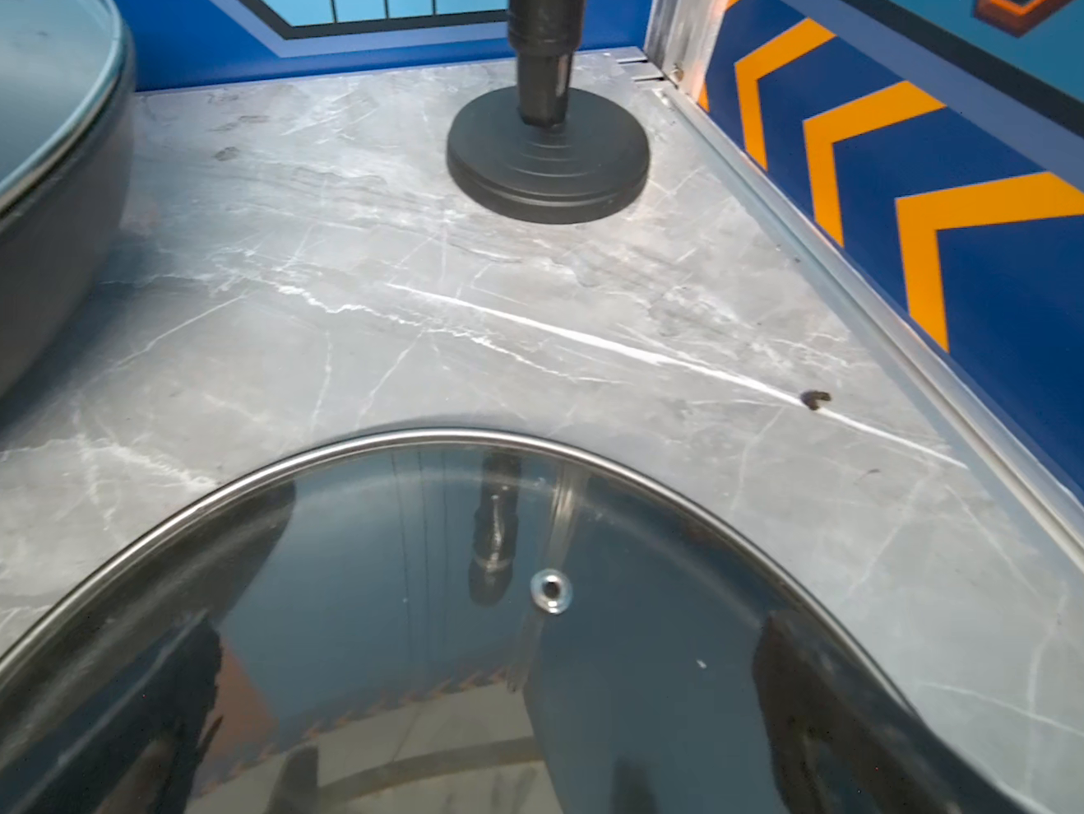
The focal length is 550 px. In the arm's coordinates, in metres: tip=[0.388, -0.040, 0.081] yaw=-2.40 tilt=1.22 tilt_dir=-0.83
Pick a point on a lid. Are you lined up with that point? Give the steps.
Lid: at (446, 630)
Going straight down, the gripper lands at: (484, 727)
Error right in the image ≈ -0.010 m
Error up in the image ≈ 0.021 m
Image right, in the arm's axes = (cos(yaw), sin(yaw)) = (cos(-2.40), sin(-2.40)) = (-0.737, -0.675)
Image up, in the arm's axes = (-sin(yaw), cos(yaw)) = (0.675, -0.737)
Move = error right · image right + error up · image up = -0.010 · (-0.737, -0.675) + 0.021 · (0.675, -0.737) = (0.022, -0.009) m
Target = tip + move = (0.388, -0.040) + (0.022, -0.009) = (0.410, -0.049) m
Distance to move = √(0.022² + (-0.009)²) = 0.024 m
Lined up (within 0.02 m)? 0.024 ≥ 0.02, so no
